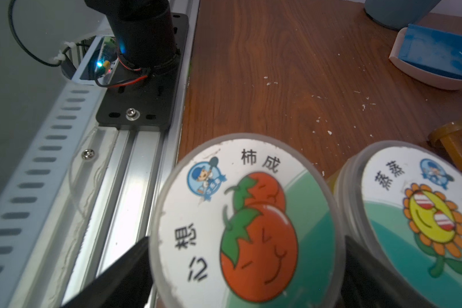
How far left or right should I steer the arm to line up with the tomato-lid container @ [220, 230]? From here, 0.5 centimeters to the left.
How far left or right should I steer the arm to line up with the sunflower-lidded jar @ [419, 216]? From here, 9.4 centimeters to the right.
